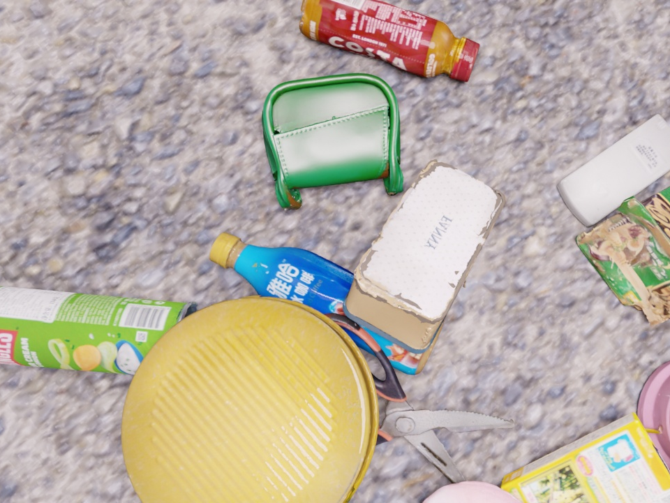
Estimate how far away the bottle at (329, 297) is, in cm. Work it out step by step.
Opposite edges: (218, 236), (431, 351)
Actual span ≈ 22.2 cm
Span in the image = √((431 - 218)² + (351 - 236)²) = 242 px
Focal length ≈ 640 px
Depth = focal length × actual span / span in the image = 640 × 22.2 / 242 = 58.7 cm
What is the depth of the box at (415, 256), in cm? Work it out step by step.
Opposite edges: (464, 171), (378, 333)
Actual span ≈ 16.2 cm
Span in the image = √((464 - 378)² + (333 - 171)²) = 183 px
Depth = focal length × actual span / span in the image = 640 × 16.2 / 183 = 56.7 cm
